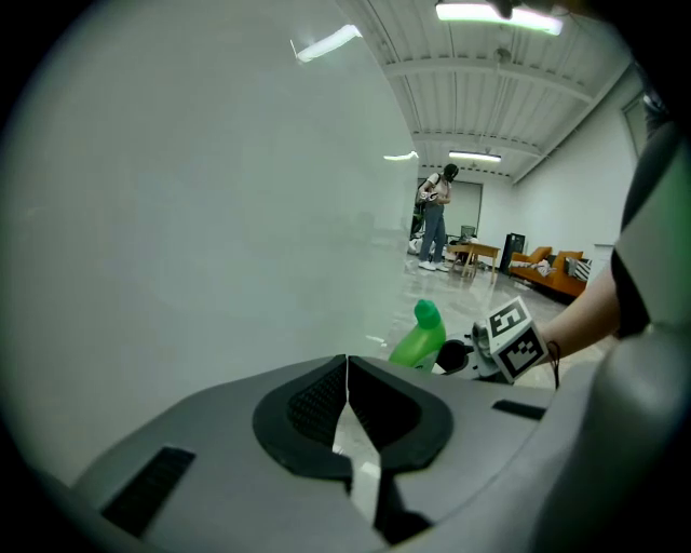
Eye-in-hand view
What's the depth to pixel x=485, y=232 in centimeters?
Pixel x=485, y=232 is at a depth of 391cm.
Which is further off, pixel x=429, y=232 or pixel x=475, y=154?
Out of pixel x=429, y=232 and pixel x=475, y=154, the one further from the camera is pixel x=475, y=154.
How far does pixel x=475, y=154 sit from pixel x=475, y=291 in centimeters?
The actual distance between pixel x=475, y=291 and pixel x=475, y=154 is close to 354cm.
